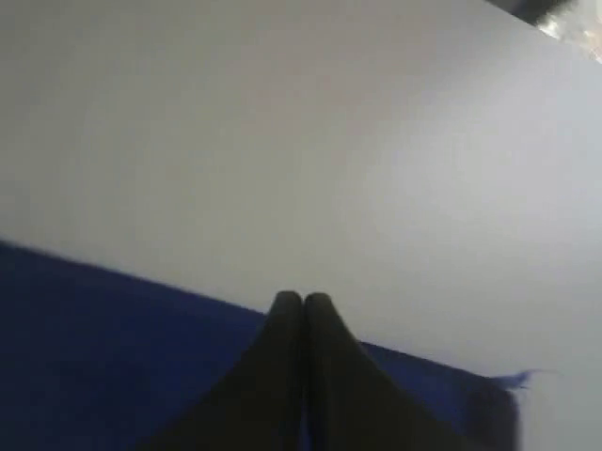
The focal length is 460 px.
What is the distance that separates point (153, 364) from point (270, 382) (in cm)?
18.4

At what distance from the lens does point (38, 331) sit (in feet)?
0.733

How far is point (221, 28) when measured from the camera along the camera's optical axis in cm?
30.4

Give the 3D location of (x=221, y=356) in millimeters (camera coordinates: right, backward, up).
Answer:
(-42, -249, -81)

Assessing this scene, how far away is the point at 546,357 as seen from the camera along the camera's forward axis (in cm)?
31.8

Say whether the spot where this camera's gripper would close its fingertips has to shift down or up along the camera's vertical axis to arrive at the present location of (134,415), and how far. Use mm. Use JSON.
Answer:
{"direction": "down", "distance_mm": 70}

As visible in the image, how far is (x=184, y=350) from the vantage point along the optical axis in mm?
244

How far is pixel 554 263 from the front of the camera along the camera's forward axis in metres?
0.342

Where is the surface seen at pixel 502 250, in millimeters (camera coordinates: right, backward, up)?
(144, -330, -32)

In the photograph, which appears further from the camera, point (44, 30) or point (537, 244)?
point (537, 244)

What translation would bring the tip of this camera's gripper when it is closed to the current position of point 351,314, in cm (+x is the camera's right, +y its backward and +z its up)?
(3.0, -16.1, -3.3)

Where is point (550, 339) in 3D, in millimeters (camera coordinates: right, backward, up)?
(173, -323, -93)

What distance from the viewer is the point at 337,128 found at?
0.313 meters

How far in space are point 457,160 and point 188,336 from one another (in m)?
0.222

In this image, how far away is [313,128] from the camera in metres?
0.307

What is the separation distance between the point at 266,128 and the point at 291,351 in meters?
0.223

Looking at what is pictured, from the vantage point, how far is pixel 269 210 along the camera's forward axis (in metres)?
0.281

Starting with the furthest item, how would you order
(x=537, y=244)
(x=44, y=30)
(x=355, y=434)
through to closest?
1. (x=537, y=244)
2. (x=44, y=30)
3. (x=355, y=434)

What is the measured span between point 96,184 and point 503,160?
11.18 inches

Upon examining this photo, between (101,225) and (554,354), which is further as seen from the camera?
(554,354)

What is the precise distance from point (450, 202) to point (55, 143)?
0.250 metres

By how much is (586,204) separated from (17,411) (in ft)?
1.305

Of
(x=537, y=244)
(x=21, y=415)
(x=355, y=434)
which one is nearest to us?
(x=355, y=434)

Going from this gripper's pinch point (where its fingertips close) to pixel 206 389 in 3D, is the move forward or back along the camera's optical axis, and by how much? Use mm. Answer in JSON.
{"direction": "forward", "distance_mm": 123}

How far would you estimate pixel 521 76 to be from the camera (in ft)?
1.261

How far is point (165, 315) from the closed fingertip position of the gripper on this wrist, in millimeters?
147
